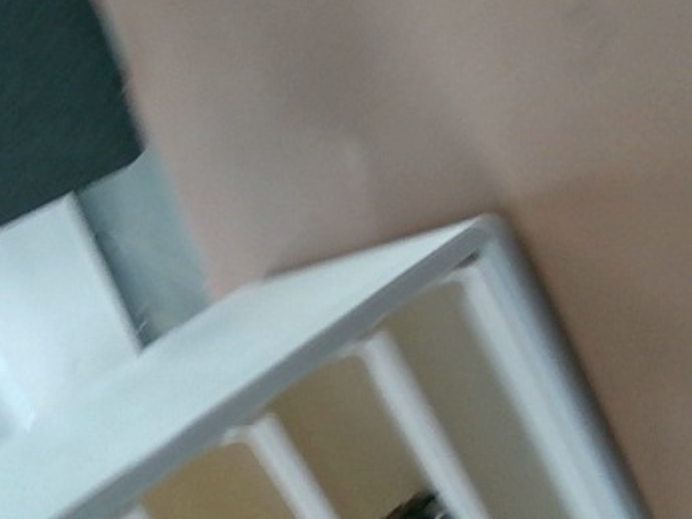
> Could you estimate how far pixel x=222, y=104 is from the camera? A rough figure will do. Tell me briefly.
Pixel x=222, y=104 is at a depth of 59 cm.
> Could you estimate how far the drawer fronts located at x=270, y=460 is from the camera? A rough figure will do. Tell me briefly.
The drawer fronts located at x=270, y=460 is at a depth of 32 cm.
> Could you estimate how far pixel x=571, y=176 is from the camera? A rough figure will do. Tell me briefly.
Pixel x=571, y=176 is at a depth of 35 cm.
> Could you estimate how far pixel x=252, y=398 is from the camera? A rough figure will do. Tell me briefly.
Pixel x=252, y=398 is at a depth of 31 cm.
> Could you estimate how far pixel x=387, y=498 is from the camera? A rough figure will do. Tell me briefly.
Pixel x=387, y=498 is at a depth of 40 cm.
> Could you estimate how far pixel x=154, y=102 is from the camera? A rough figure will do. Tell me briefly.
Pixel x=154, y=102 is at a depth of 69 cm.
